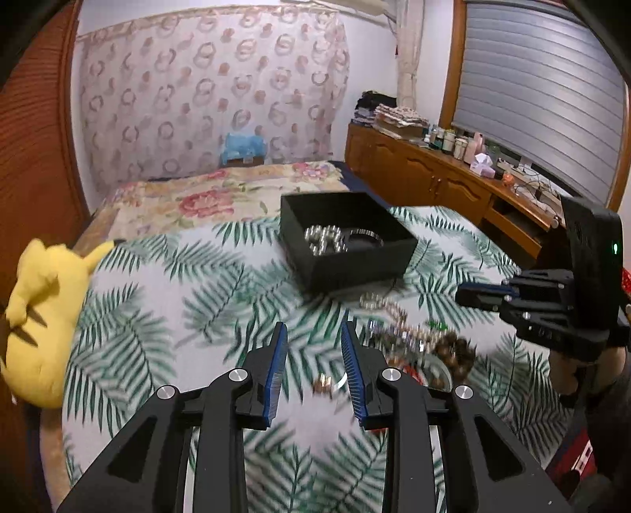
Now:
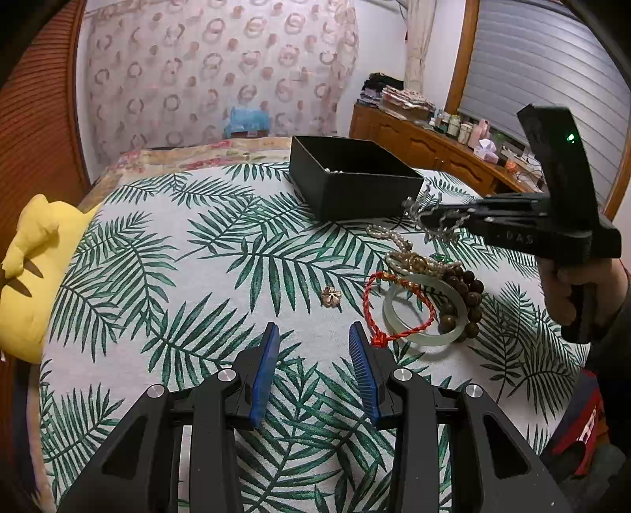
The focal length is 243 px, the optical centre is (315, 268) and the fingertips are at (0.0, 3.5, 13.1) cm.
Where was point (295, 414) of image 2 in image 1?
[292, 490]
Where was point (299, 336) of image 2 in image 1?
[293, 425]
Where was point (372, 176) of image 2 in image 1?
[362, 251]
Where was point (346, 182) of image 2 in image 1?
[335, 260]
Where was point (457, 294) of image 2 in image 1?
[447, 370]
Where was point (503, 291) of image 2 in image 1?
[497, 347]
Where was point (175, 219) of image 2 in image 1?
[169, 296]
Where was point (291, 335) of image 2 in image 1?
[285, 424]
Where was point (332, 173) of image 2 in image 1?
[320, 255]
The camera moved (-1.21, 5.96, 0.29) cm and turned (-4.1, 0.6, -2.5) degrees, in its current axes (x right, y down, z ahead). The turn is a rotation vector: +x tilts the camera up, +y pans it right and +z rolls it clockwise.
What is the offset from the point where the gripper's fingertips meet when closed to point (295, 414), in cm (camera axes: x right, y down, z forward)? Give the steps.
In image 1: (292, 490)
Lens distortion: too large to triangulate
Depth ≈ 12.2 cm
Right of the camera ≈ -1.1 cm
Down from the camera ≈ 8.4 cm
From the fingertips = (right, down, depth) - fingertips = (-1.1, 8.4, 12.2) - (0.0, 3.5, 13.1) = (-1.1, 4.9, -0.9) cm
Would the fingertips close on that exact spot? no
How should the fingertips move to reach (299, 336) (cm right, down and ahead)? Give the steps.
In image 1: (293, 425)
Lens distortion: too large to triangulate
Depth ≈ 15.9 cm
Right of the camera ≈ -1.0 cm
Down from the camera ≈ 4.6 cm
From the fingertips = (right, down, depth) - fingertips = (-1.0, 4.6, 15.9) - (0.0, 3.5, 13.1) = (-1.0, 1.1, 2.8) cm
Would the fingertips close on that exact spot? no
